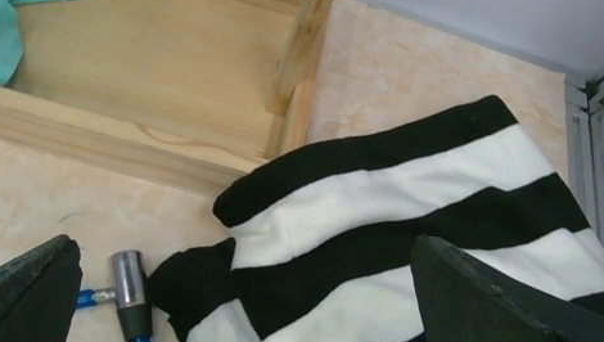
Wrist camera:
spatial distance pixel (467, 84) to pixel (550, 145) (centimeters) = 10.4
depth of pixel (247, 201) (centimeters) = 40.4
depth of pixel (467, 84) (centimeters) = 59.3
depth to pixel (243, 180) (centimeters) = 40.7
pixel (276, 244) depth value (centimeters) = 40.4
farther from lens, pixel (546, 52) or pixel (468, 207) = pixel (546, 52)
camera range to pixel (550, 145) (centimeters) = 58.0
